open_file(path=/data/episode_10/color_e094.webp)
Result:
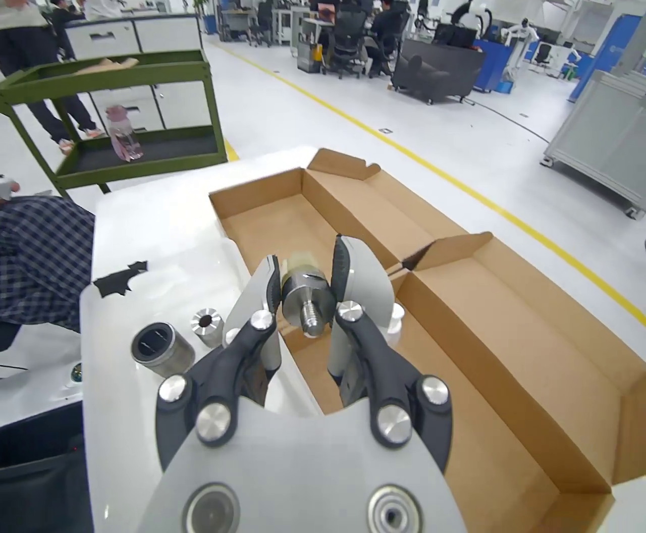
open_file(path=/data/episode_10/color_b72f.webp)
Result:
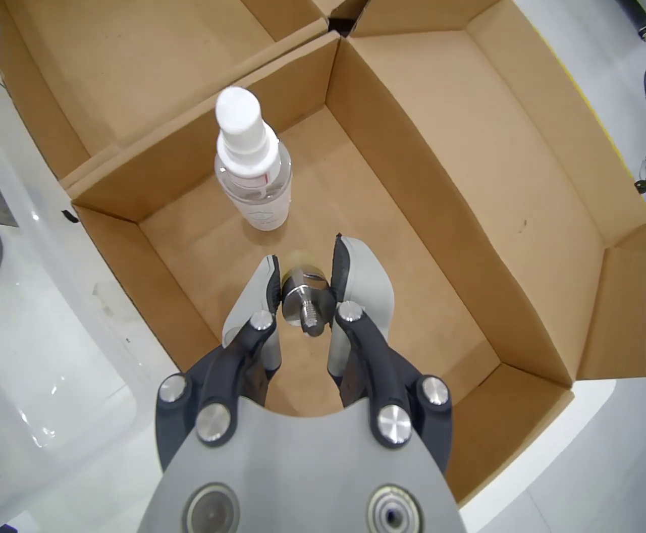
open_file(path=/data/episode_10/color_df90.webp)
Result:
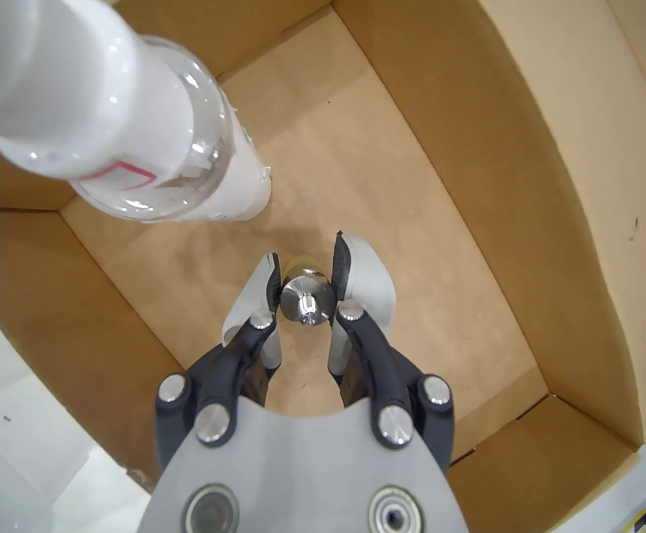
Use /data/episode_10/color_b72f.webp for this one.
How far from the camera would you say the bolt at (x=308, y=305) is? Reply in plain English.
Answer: Along the camera's viewing axis, the bolt at (x=308, y=305) is 10.2 cm out.
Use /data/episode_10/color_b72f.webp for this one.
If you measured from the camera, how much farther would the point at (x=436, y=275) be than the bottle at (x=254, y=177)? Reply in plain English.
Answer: The difference in camera distance, the point at (x=436, y=275) minus the bottle at (x=254, y=177), is 12.1 cm.
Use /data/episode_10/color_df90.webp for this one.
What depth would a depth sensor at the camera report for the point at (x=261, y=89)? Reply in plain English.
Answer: The scene depth at the point at (x=261, y=89) is 13.3 cm.
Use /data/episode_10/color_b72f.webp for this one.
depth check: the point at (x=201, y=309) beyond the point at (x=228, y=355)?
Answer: Yes
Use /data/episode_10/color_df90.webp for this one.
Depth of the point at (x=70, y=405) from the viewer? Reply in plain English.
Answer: From the lens, the point at (x=70, y=405) is about 9.1 cm away.
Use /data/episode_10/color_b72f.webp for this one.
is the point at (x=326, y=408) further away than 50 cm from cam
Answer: No
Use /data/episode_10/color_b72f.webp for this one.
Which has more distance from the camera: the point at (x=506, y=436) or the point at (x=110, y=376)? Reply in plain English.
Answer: Of the two, the point at (x=110, y=376) and the point at (x=506, y=436), the farther is the point at (x=110, y=376).
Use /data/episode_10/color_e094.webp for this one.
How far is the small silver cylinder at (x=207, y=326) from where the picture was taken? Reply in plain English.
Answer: The scene depth at the small silver cylinder at (x=207, y=326) is 32.8 cm.
